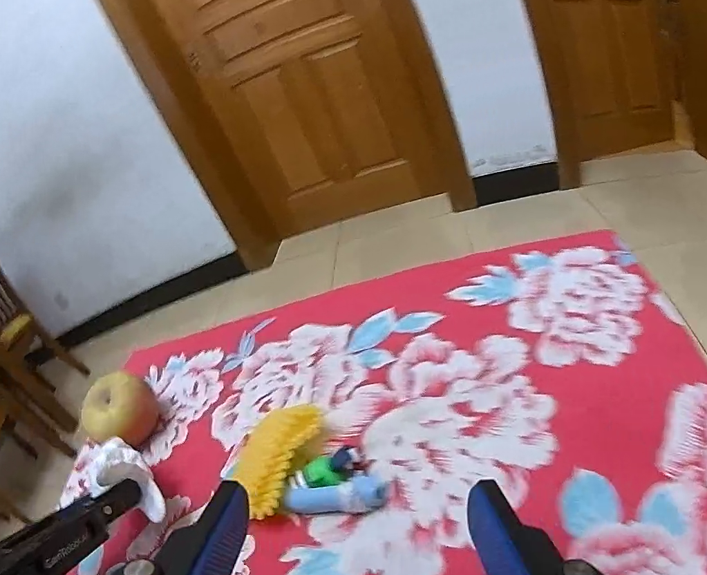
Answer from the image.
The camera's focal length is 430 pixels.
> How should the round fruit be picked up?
Gently, around its sides, to avoid bruising
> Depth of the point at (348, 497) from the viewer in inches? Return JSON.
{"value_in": 8.0}
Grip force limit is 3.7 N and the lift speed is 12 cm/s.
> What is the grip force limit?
3.7 N
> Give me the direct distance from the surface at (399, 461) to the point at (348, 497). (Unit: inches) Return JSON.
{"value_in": 1.6}
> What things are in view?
Round fruit, yellow bumpy item, small green item, light blue cylinder, white crumpled item, floral cloth, wooden doors, part of a chair
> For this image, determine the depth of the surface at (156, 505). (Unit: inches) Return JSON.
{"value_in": 8.9}
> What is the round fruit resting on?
The red floral cloth
